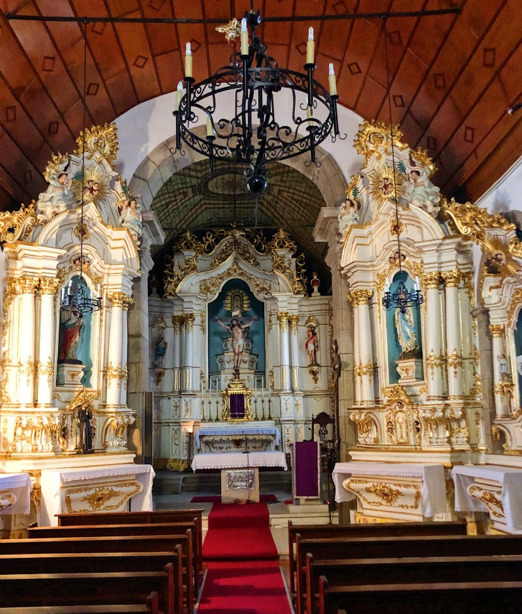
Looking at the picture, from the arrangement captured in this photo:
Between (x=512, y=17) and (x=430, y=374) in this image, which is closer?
(x=512, y=17)

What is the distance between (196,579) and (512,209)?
18.7ft

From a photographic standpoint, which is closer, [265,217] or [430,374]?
[430,374]

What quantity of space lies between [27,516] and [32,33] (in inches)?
243

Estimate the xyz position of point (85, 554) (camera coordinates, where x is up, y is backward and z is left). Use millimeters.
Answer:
(-1676, -4254, 1184)

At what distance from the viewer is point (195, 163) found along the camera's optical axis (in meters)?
14.2

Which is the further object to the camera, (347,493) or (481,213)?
(347,493)

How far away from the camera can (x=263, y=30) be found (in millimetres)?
8906

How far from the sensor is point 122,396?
9781 mm

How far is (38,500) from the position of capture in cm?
786

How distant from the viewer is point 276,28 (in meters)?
9.43

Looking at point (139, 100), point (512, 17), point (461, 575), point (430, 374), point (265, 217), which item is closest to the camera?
point (461, 575)

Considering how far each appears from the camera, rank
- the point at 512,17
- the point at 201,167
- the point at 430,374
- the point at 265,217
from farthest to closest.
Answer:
the point at 265,217
the point at 201,167
the point at 430,374
the point at 512,17

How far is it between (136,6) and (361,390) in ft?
21.0

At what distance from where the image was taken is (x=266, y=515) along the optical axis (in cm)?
938

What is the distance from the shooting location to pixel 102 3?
27.5 feet

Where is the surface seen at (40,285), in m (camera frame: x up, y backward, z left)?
(0.30, -8.70, 3.04)

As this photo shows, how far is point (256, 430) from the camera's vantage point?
14.4 metres

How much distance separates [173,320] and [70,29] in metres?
8.36

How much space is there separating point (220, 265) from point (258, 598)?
36.0 ft

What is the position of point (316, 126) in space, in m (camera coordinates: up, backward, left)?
(1.55, -5.43, -0.48)

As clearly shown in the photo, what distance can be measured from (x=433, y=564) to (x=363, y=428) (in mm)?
5685

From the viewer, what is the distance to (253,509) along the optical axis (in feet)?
32.2
